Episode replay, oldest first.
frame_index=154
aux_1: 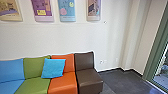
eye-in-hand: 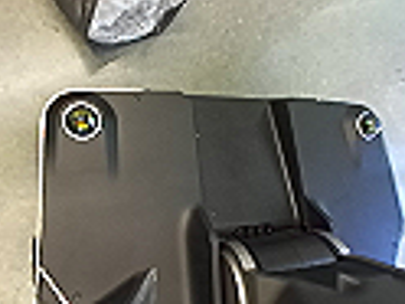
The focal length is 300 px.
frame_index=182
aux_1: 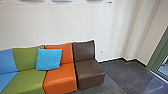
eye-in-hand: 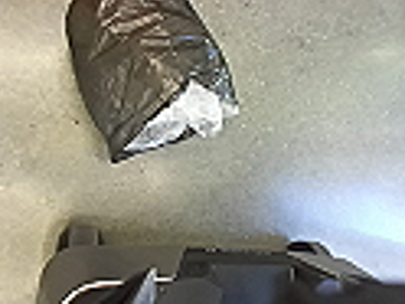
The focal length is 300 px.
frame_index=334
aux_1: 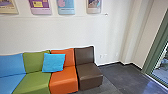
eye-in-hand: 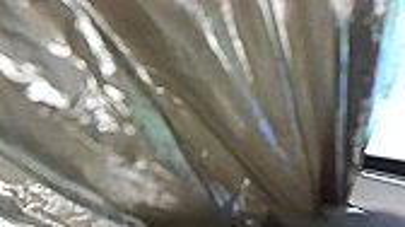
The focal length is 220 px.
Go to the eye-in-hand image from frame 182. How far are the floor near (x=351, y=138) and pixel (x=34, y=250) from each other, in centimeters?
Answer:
About 97.0 centimeters.
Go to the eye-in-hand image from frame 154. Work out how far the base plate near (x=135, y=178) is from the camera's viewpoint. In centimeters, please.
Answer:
Around 43.9 centimeters.
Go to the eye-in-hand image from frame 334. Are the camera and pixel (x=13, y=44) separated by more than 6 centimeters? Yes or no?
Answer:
Yes.
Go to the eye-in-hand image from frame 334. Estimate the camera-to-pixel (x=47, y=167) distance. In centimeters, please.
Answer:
About 9.3 centimeters.
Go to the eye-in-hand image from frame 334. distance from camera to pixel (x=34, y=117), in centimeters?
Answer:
That's 8.5 centimeters.
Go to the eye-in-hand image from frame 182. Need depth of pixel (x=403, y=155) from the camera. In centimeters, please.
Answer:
Estimated at 112.6 centimeters.
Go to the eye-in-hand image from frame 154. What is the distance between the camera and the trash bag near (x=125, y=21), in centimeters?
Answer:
Estimated at 71.8 centimeters.
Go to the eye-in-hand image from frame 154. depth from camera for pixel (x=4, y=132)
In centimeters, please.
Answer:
65.5 centimeters from the camera.
